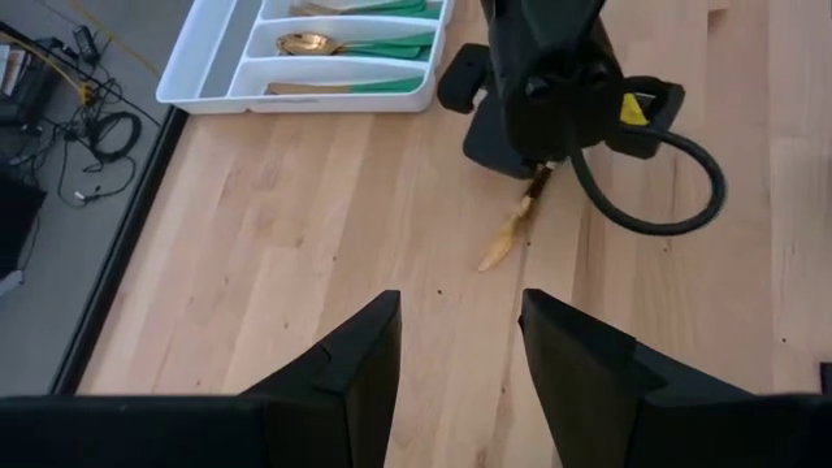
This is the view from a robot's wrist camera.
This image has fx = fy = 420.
Q: What is the projected distance from the fingertips to the teal handle @ <406, 85> along the approach direction?
A: 1.25 meters
B: 0.23 meters
C: 0.71 meters
D: 0.40 meters
A: D: 0.40 meters
Q: Should you shift left or right to be lined up with the teal handle @ <406, 85>?
A: right
B: left
A: B: left
Q: In the image, to point at the teal handle @ <406, 85>, up or down for the end effector?
A: up
B: down
A: A: up
